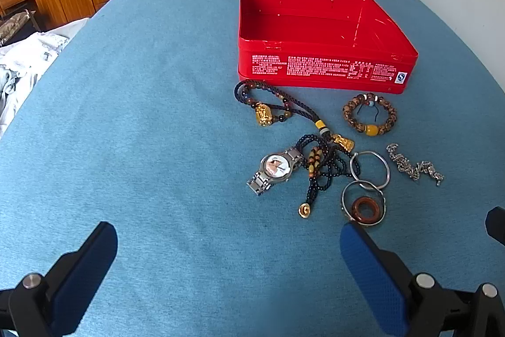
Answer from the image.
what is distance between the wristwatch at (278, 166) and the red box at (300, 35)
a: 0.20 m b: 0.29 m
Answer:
b
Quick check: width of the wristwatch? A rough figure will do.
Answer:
0.03 m
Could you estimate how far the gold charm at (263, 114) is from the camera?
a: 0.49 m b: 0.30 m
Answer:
b
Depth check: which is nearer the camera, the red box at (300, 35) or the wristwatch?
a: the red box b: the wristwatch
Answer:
b
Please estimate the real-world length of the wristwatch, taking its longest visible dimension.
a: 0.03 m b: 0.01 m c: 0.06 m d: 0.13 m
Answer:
c
